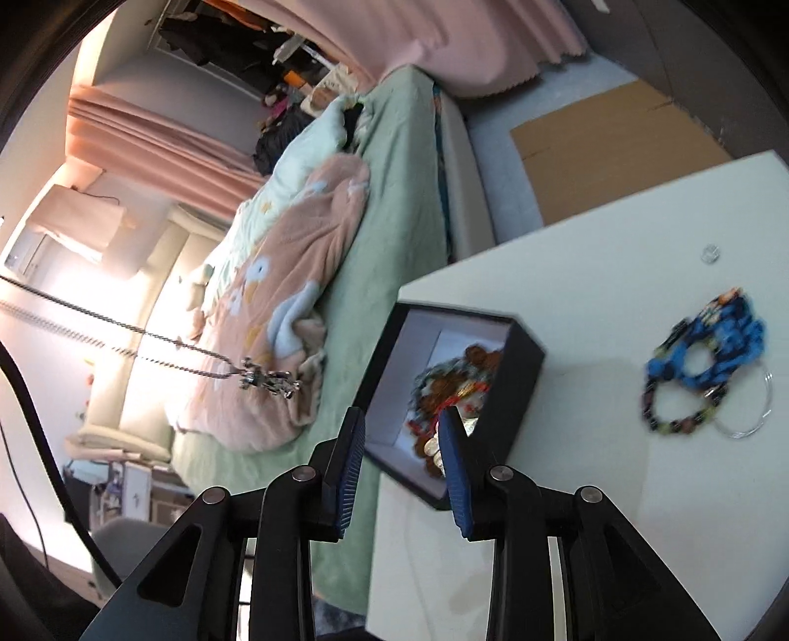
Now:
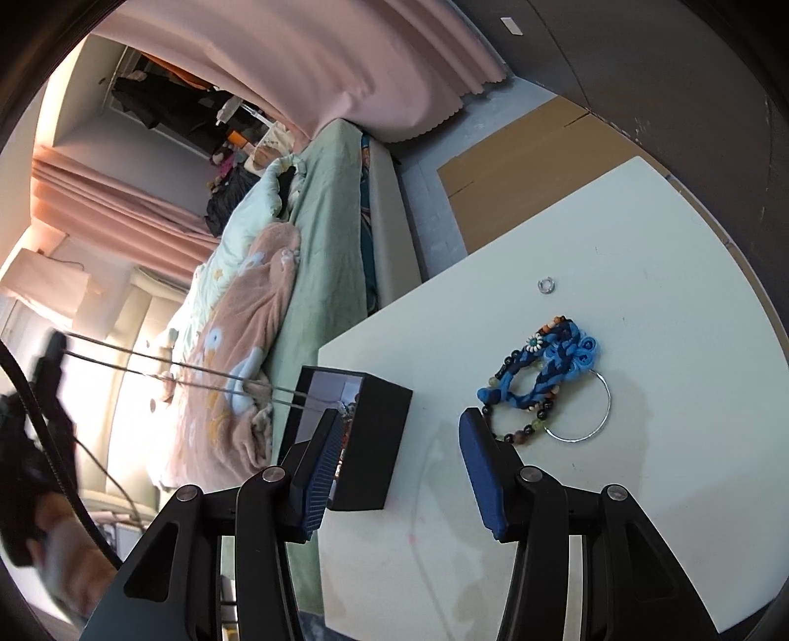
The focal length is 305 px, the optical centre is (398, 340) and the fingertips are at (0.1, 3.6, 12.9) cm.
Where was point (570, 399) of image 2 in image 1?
[737, 387]
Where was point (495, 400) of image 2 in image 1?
[668, 376]
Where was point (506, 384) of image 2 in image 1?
[681, 358]
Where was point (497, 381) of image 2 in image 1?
[665, 353]
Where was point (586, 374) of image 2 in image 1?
[754, 360]
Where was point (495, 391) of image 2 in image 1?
[668, 364]
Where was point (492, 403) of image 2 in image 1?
[661, 379]
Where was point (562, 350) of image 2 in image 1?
[739, 329]
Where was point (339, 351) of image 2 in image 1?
[436, 290]
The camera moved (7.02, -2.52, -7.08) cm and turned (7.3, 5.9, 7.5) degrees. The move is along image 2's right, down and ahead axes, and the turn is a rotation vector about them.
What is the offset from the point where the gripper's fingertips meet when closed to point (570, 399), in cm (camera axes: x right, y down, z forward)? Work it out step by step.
Same point in image 1: (737, 387)
Lens distortion: too large to triangulate
Depth ≈ 17.1 cm
Right of the camera ≈ 11.1 cm
Down from the camera ≈ 3.9 cm
Offset = (right, down, depth) − fingertips = (11.1, 3.9, 17.1) − (0.1, 3.6, 12.9) = (11.0, 0.3, 4.2) cm
Between the fingers? no
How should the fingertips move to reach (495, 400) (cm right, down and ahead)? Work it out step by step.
Same point in image 1: (668, 376)
Lens distortion: too large to triangulate
Depth ≈ 20.2 cm
Right of the camera ≈ 6.8 cm
Down from the camera ≈ 4.2 cm
Offset = (right, down, depth) − fingertips = (6.8, 4.2, 20.2) − (0.1, 3.6, 12.9) = (6.7, 0.6, 7.3) cm
Between the fingers? no
